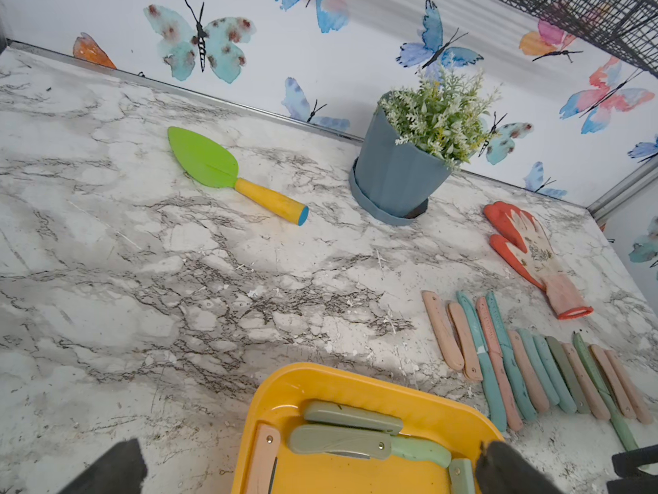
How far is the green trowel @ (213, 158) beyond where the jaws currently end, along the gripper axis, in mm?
395 mm.
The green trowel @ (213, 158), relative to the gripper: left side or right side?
Left.
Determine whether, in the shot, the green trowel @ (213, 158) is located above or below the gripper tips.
Above.
